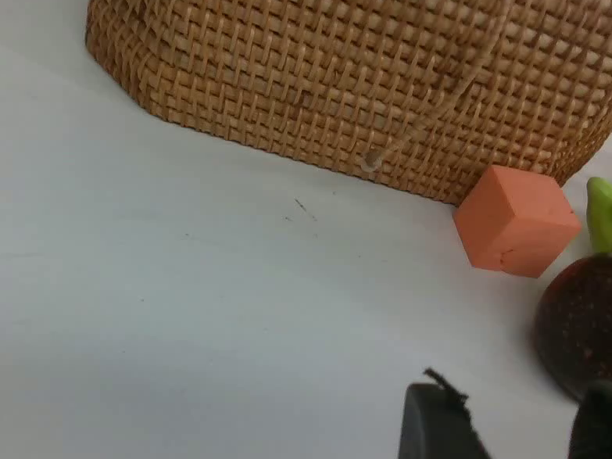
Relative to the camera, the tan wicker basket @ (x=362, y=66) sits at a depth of 29.9 cm.
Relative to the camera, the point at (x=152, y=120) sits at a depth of 32.0 cm.
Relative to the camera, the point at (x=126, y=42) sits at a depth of 31.5 cm.
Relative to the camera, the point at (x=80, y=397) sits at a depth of 21.0 cm.
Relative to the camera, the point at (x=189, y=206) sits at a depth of 29.1 cm.
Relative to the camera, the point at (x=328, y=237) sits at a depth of 31.3 cm.
